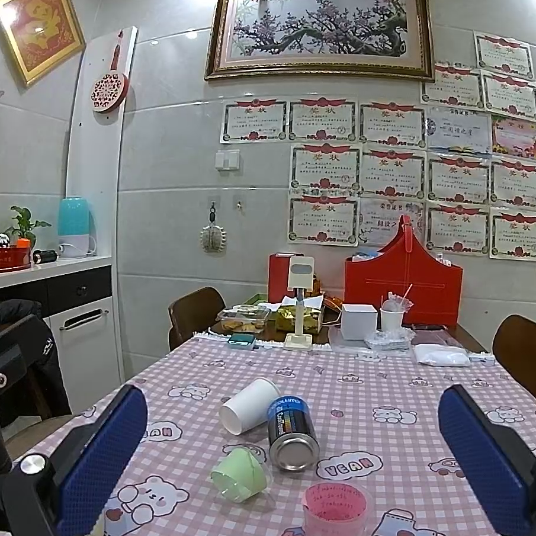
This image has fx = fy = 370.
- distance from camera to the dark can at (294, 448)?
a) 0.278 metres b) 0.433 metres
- b
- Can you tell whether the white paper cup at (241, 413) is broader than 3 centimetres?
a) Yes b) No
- a
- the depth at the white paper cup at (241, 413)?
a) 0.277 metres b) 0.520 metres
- b
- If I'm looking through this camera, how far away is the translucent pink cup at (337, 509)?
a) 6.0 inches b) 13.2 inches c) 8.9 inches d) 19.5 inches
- b
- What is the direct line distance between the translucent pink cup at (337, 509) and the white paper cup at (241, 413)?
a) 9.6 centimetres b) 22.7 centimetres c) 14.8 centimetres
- b
